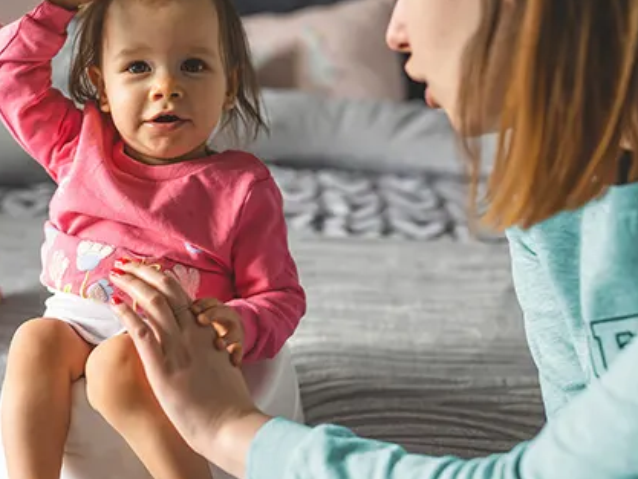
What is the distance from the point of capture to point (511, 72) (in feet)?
2.22

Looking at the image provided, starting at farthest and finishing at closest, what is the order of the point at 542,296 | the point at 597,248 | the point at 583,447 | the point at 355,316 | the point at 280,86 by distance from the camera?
the point at 280,86
the point at 355,316
the point at 542,296
the point at 597,248
the point at 583,447

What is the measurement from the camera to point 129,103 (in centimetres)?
111

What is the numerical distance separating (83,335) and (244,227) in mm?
197

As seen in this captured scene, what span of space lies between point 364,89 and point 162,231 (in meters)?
1.50

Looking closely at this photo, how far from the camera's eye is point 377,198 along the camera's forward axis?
222 cm

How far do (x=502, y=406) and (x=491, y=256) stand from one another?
2.01 ft

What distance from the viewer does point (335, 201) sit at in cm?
218

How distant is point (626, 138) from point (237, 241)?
0.54 meters

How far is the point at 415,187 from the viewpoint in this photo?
2303mm

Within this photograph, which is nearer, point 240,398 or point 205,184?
point 240,398

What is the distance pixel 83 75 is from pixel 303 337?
20.8 inches

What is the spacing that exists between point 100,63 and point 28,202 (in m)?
1.08

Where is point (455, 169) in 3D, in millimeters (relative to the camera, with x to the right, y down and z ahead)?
(288, -149, 2306)

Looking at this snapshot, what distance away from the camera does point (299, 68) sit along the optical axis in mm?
2586

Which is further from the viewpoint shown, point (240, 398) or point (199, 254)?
point (199, 254)

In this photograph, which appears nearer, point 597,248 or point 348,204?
point 597,248

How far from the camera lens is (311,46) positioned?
2598mm

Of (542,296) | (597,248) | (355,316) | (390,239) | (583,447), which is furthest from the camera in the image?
(390,239)

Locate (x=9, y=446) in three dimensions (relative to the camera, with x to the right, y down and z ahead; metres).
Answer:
(-0.28, 0.19, 1.01)

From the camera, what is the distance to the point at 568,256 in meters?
0.88

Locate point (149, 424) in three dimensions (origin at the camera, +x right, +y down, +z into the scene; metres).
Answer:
(-0.15, 0.17, 0.99)

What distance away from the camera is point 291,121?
7.65 ft
